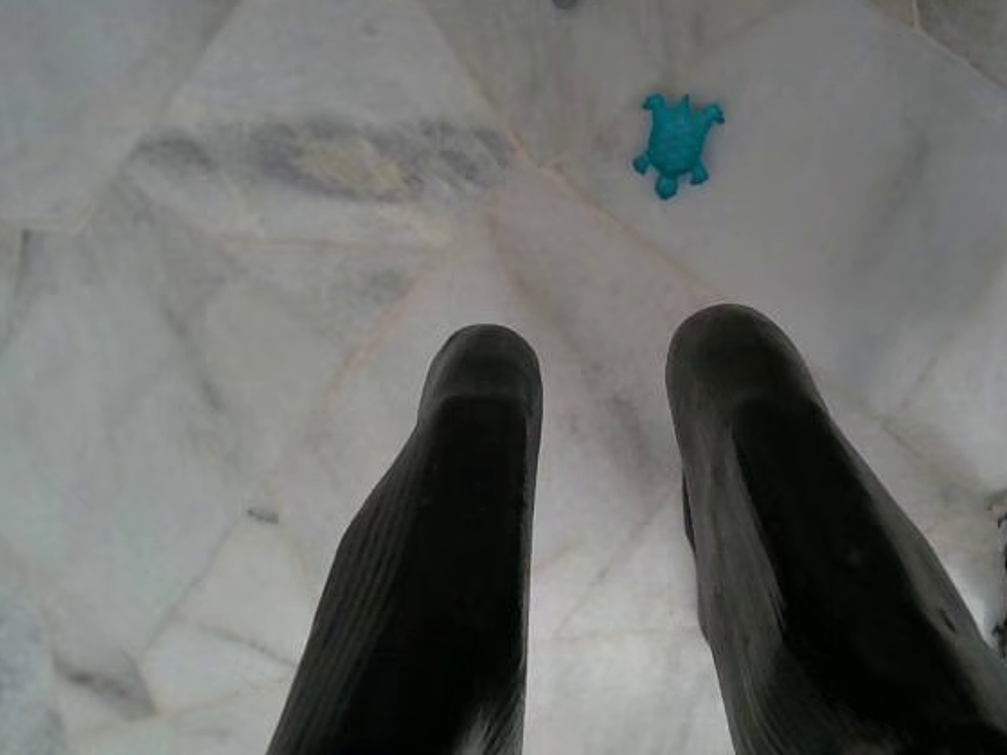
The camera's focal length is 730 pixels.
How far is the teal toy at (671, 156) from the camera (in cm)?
65.3
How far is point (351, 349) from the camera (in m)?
0.708
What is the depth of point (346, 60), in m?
0.719
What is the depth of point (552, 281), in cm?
68.2
